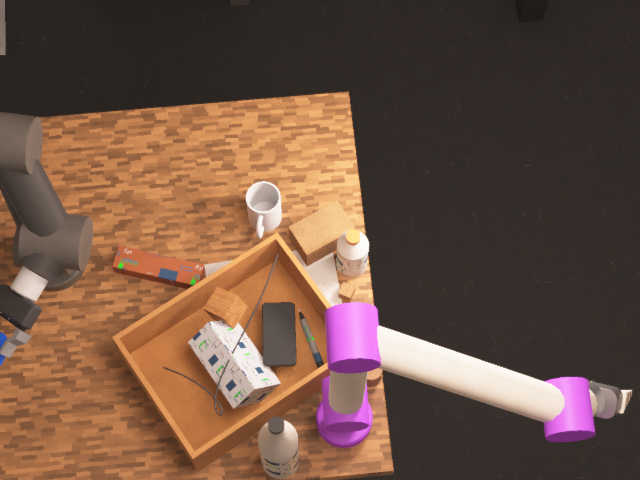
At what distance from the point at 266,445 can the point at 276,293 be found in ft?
1.41

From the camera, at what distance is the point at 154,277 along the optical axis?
2693 millimetres

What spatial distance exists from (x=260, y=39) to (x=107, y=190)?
1.31 metres

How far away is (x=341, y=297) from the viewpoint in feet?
8.85

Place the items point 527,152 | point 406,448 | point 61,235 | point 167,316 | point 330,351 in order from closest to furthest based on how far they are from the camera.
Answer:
point 330,351 → point 61,235 → point 167,316 → point 406,448 → point 527,152

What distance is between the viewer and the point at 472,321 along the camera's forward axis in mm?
3623

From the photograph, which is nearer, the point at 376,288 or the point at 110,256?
the point at 110,256

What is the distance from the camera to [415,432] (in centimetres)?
350.1

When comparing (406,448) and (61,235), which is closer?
(61,235)

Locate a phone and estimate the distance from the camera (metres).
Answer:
(279, 334), 2.620 metres

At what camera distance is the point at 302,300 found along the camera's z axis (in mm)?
2701

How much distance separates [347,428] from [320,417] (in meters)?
0.12

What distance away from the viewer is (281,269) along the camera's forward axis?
8.948 ft

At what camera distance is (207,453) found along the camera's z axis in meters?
2.49

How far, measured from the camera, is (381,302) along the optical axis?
3.64m

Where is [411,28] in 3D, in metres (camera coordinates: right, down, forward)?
(0.287, -0.664, 3.988)

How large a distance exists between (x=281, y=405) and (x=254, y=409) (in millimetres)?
95

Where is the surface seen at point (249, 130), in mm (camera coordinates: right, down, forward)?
(-159, -246, 2858)
